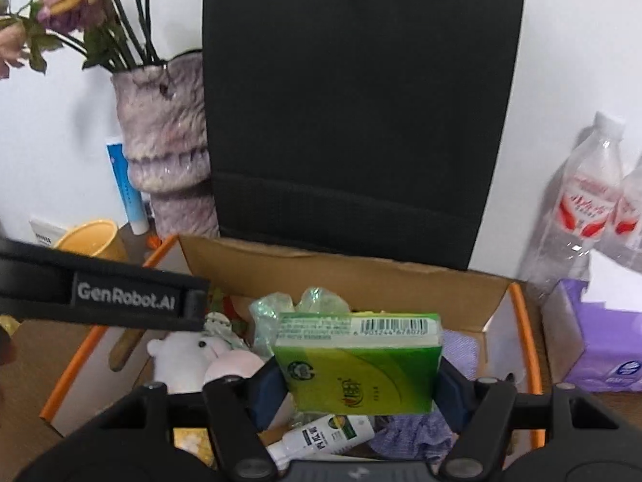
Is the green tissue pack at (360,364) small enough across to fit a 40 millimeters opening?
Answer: no
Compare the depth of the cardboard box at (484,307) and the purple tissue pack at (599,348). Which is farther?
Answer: cardboard box
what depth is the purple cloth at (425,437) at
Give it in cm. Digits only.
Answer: 22.7
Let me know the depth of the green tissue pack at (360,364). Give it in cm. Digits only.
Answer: 12.2
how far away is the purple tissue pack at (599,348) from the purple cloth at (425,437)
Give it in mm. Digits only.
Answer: 164
